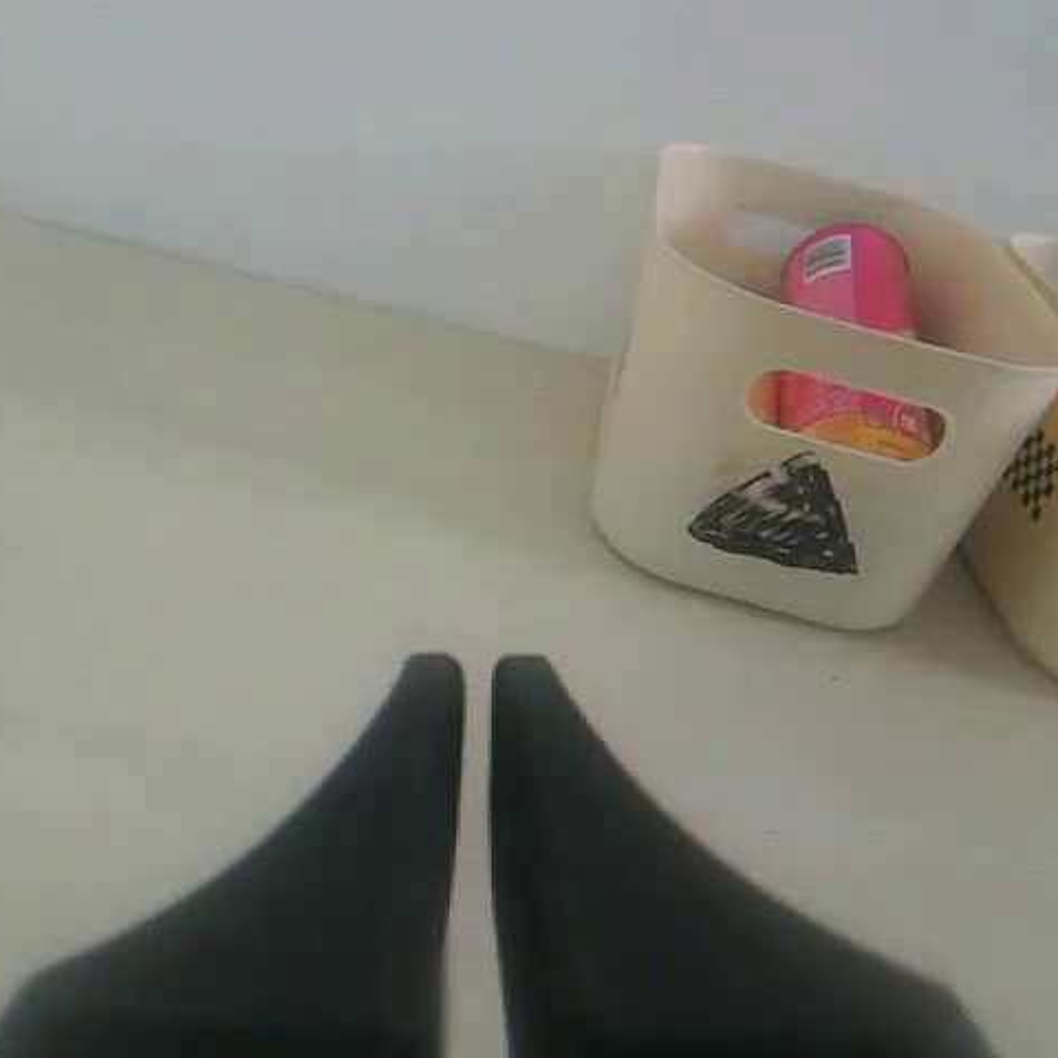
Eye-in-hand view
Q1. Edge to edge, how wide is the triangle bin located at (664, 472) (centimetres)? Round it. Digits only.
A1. 16

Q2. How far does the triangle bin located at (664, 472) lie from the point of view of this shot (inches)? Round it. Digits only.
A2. 18

